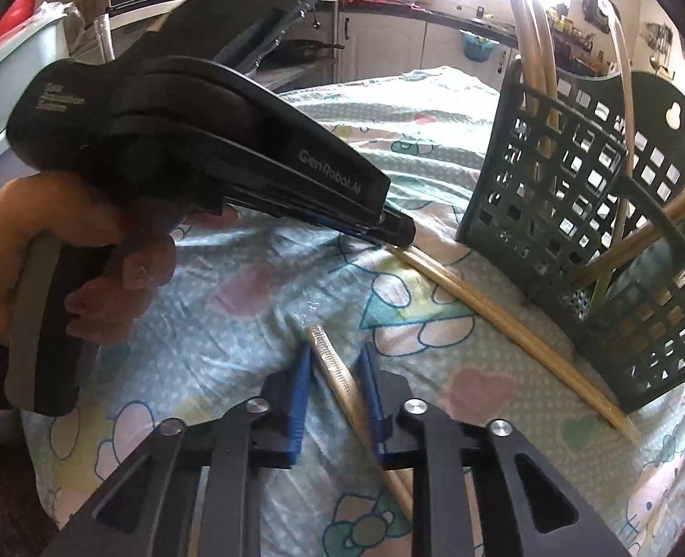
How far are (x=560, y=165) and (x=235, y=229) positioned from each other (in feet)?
0.57

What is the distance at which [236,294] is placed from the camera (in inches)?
5.32

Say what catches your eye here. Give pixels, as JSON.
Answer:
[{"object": "basket", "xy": [617, 265]}]

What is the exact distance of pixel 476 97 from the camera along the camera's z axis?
1.209 ft

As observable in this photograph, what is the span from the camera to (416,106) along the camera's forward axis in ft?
0.94

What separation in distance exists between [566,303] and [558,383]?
0.143ft

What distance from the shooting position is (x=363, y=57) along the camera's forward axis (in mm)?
1098

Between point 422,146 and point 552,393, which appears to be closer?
point 552,393

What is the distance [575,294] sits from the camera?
11.4cm

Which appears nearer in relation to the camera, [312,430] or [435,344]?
[312,430]

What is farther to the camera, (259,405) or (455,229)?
(455,229)

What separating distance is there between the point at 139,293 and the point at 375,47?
149.8 cm

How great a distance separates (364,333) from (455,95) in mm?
425

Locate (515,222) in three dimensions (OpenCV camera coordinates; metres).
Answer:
(0.090, -0.029, 0.127)

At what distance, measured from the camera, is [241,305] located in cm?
13.1

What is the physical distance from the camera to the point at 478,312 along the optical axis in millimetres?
133

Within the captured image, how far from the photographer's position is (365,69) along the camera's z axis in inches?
45.31

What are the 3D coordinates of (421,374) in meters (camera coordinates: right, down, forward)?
(0.034, 0.041, 0.115)
